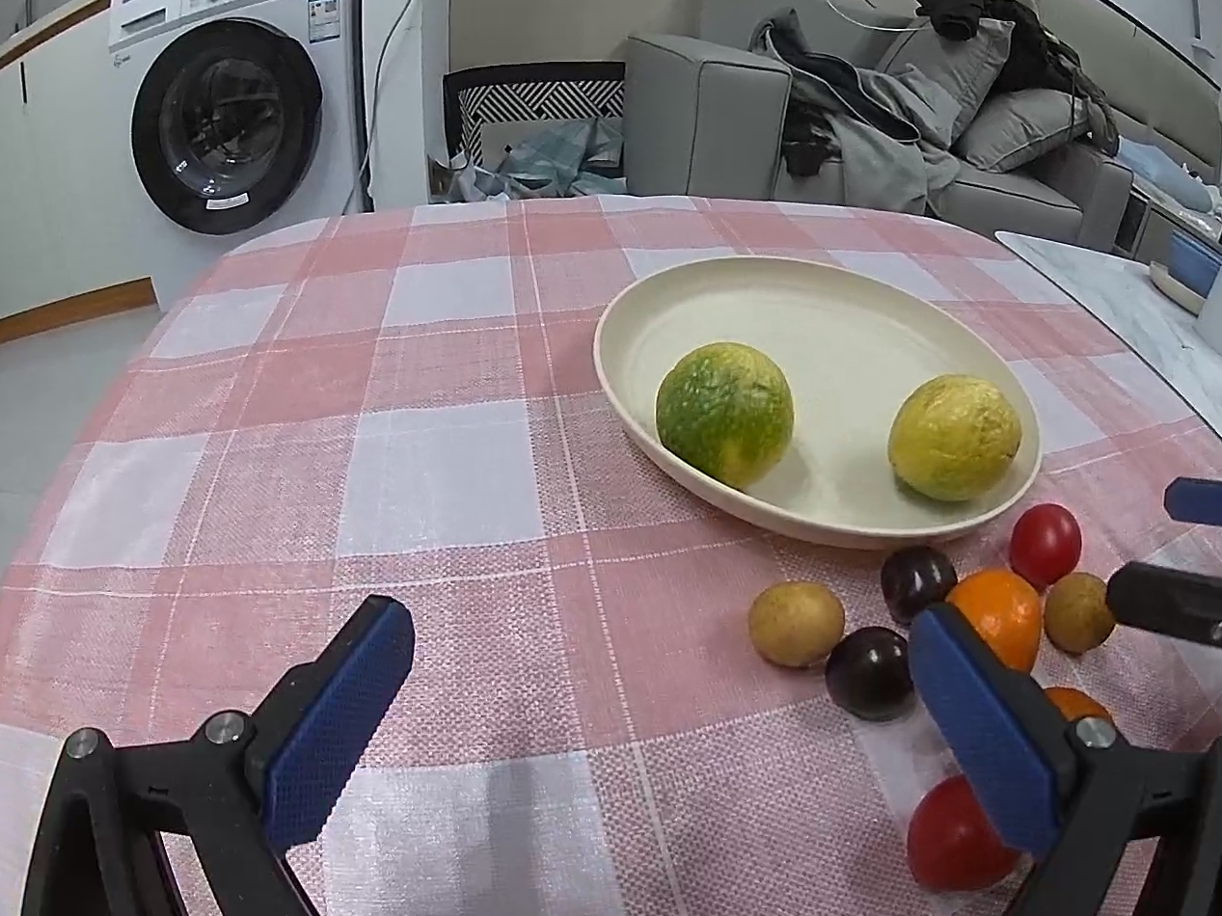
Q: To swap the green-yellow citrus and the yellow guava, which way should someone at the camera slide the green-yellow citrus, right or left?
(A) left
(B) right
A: B
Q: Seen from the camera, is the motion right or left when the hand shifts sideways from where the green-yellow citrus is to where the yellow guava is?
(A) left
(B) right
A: B
